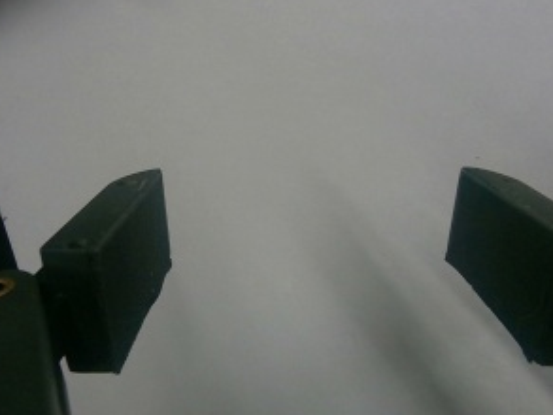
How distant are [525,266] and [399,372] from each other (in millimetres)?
68

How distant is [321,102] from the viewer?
19.2 centimetres

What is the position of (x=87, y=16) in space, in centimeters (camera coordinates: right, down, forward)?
(-12.7, -12.9, 27.4)

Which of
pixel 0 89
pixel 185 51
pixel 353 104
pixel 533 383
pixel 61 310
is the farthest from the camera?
pixel 0 89

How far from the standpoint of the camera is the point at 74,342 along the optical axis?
0.245 feet

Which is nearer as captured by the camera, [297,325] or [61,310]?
[61,310]

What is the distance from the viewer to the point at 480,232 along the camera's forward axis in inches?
3.63

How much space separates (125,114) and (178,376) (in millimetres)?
140

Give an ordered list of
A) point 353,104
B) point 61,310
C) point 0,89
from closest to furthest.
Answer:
point 61,310 < point 353,104 < point 0,89

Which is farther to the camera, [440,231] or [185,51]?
[185,51]

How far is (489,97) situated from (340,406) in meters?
0.14

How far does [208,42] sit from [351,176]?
12.3 cm

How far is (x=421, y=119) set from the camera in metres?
0.17

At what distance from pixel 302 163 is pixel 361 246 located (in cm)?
4.6

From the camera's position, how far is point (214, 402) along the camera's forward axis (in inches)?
5.59

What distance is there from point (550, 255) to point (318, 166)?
11.1 cm

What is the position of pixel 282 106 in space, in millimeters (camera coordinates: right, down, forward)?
(3, -49, 197)

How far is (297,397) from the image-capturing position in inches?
5.36

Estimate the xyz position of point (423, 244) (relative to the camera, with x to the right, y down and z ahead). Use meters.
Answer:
(0.054, 0.013, 0.149)

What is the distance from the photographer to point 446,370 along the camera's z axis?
0.424 ft

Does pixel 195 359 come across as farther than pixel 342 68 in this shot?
No

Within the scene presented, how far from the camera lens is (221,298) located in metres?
0.16

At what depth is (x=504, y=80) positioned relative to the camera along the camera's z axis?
0.17 meters
